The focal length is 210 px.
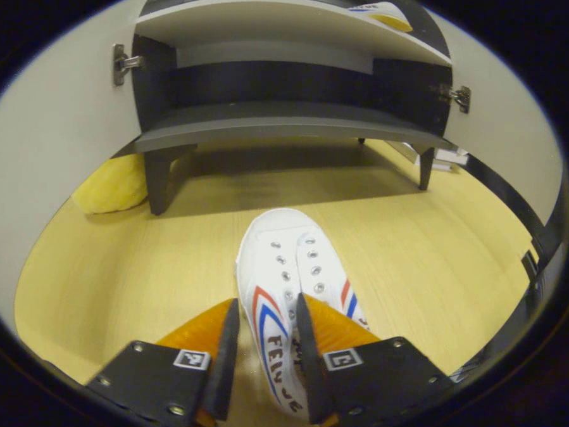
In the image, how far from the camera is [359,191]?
12.49 inches

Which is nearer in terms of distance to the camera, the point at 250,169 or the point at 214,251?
the point at 214,251

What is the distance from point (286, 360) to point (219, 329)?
0.058m

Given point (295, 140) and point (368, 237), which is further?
point (295, 140)

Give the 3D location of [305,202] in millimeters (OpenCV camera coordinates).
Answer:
(30, -18, 290)

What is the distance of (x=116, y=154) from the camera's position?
0.156m

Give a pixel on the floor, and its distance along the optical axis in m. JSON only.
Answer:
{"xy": [209, 263], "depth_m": 0.204}

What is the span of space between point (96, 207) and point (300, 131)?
31.8 cm

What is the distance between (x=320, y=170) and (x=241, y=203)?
0.166 meters

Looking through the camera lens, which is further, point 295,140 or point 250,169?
point 295,140

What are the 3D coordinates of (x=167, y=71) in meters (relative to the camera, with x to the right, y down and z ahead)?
(-0.199, -0.291, 0.229)

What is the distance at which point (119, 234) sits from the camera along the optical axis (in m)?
0.217

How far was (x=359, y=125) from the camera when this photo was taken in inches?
8.41

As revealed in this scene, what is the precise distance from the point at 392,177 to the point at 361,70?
0.297 meters

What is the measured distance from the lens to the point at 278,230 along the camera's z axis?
19.4cm

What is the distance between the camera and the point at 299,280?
16.3 centimetres

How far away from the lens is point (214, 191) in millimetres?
298

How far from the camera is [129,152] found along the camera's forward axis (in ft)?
0.531
